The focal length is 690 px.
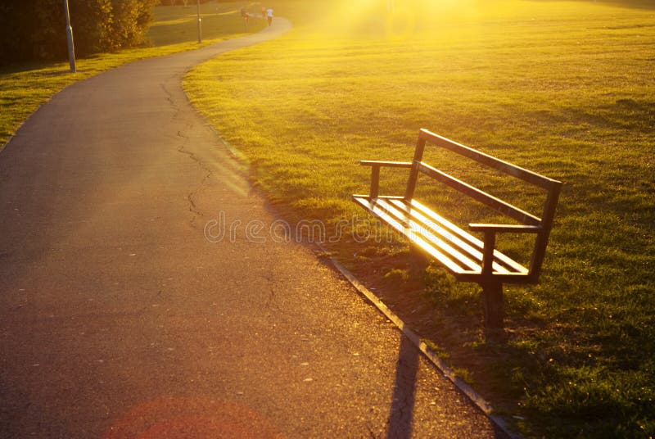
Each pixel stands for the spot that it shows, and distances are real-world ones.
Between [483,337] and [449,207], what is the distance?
3.51 m

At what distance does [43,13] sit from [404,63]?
16533 mm

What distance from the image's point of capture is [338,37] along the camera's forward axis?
1918 inches

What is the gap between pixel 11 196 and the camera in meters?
8.87

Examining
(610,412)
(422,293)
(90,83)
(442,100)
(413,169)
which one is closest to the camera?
(610,412)

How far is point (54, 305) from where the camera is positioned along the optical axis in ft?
17.8

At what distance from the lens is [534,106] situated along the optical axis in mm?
15523

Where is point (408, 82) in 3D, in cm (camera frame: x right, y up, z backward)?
(257, 432, -2162)

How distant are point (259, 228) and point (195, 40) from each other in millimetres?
42369

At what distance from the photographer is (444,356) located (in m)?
4.46

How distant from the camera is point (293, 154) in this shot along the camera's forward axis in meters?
11.2

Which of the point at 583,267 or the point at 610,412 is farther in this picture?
the point at 583,267

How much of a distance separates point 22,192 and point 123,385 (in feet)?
19.2

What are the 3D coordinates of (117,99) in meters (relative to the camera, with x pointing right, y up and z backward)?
(-5.64, 3.22, -18.42)

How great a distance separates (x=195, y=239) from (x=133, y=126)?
7978 millimetres

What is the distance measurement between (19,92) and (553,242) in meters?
18.1

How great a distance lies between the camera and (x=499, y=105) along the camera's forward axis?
1603 centimetres

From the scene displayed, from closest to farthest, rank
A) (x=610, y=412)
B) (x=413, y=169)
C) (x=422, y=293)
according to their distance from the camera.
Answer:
(x=610, y=412) → (x=422, y=293) → (x=413, y=169)

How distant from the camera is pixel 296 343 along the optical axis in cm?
469

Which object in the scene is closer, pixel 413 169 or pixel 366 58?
pixel 413 169

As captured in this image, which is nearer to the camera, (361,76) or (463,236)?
(463,236)

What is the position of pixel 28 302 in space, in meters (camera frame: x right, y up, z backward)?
(-2.40, -0.67, -5.50)

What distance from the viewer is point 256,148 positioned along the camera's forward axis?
11.7 m
